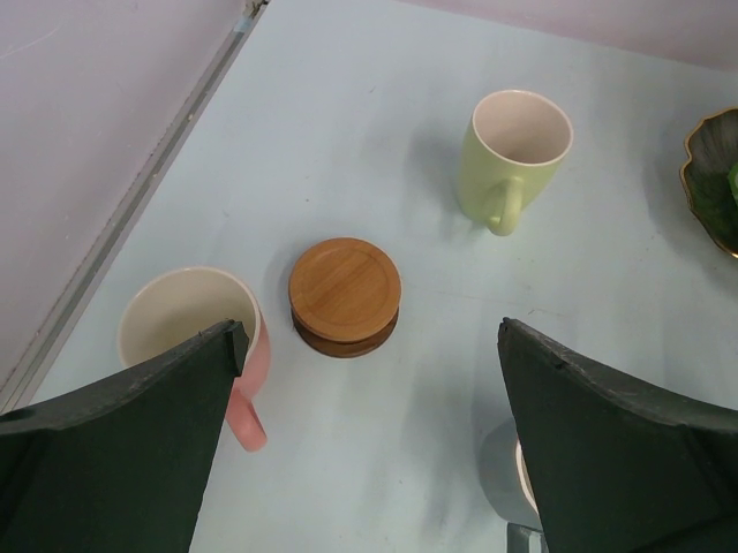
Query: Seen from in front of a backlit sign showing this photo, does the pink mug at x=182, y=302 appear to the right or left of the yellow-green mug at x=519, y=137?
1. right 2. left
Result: 2
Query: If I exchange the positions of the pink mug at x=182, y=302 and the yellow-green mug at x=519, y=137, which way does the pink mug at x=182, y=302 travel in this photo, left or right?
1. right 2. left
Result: 1
